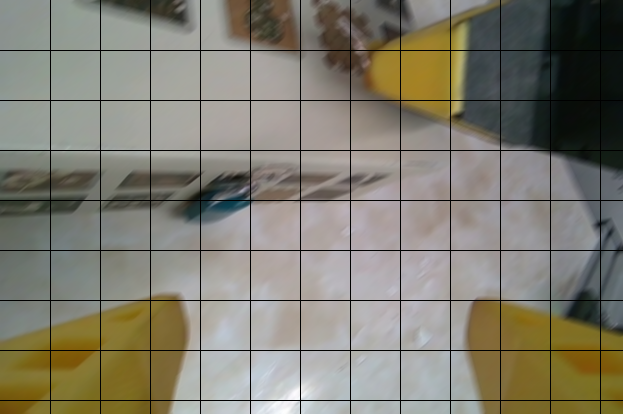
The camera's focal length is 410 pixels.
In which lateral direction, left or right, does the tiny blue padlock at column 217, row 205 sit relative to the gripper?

Left.

